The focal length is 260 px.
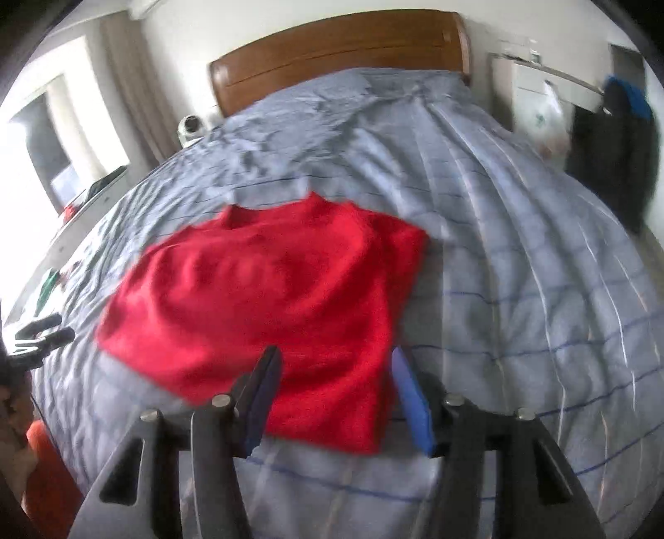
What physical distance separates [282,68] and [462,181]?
160.8 centimetres

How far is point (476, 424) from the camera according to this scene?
0.199 ft

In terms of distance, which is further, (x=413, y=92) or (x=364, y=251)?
(x=413, y=92)

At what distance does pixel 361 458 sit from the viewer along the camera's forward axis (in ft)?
0.405

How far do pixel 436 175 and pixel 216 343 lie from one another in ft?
1.084

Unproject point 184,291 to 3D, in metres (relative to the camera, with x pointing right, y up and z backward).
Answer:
(-0.153, -0.007, -0.226)

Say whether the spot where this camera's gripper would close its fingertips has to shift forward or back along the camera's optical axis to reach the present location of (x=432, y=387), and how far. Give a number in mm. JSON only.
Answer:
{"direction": "back", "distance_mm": 46}

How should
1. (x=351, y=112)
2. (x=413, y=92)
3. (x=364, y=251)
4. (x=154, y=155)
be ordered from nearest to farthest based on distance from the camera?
(x=364, y=251) → (x=351, y=112) → (x=413, y=92) → (x=154, y=155)

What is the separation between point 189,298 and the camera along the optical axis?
0.708ft

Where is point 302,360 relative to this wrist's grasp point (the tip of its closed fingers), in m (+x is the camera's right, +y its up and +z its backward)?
(-0.023, -0.014, -0.036)

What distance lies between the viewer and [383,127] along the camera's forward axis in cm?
53.2

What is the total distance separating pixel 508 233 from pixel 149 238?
1.808 feet

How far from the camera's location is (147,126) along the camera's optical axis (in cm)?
143.8

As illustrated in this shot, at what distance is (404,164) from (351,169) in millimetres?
81

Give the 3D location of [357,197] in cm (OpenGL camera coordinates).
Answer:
(2.7, 11.0, -30.8)

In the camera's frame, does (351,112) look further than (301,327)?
Yes

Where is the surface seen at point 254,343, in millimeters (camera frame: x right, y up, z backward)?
(-61, -44, -181)

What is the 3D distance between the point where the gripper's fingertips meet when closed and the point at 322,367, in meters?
0.039

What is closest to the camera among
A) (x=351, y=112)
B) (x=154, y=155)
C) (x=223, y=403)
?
(x=223, y=403)

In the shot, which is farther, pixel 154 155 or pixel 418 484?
pixel 154 155

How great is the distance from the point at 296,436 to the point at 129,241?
1.790 feet

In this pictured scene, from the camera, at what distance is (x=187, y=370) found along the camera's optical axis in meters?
0.168

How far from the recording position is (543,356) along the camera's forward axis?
0.445ft

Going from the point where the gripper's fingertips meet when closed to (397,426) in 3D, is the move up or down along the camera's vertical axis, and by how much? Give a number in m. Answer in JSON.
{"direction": "down", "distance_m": 0.048}

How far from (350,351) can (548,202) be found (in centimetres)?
28.9

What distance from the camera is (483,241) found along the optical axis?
0.712 feet

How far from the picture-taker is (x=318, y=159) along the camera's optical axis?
41.2 centimetres
